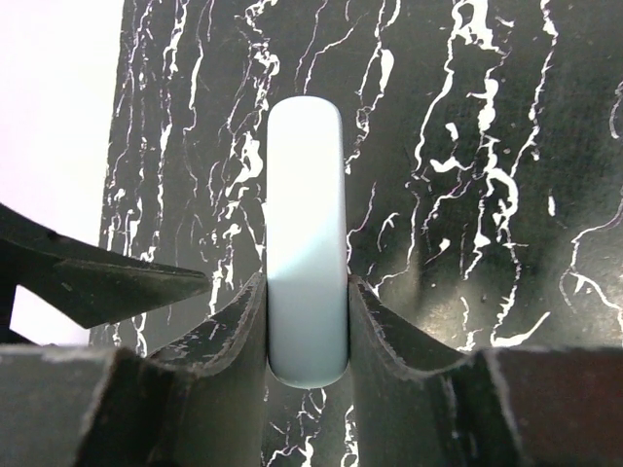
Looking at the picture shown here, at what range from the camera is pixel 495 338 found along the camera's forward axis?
0.706ft

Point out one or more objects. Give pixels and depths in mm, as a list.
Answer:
- stapler [307, 195]: 132 mm

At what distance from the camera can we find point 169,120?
1.258ft

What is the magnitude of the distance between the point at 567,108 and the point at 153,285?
0.240 metres

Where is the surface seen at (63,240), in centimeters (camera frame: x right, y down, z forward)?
(-12.5, 0.2, 18.8)

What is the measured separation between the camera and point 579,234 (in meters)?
0.192

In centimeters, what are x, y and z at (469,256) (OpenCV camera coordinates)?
(9.1, 1.1, 22.3)

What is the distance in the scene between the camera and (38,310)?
475 millimetres

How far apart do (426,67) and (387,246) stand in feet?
0.377

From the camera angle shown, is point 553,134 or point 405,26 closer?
point 553,134

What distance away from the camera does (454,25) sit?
0.741ft

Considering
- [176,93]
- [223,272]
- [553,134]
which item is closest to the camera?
[553,134]

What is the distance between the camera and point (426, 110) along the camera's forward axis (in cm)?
23.6

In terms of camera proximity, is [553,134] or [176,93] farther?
[176,93]

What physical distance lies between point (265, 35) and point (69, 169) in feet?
1.017

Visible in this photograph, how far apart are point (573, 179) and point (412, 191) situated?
0.086 meters

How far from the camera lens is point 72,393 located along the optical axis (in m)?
0.032

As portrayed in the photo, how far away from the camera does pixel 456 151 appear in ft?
0.744
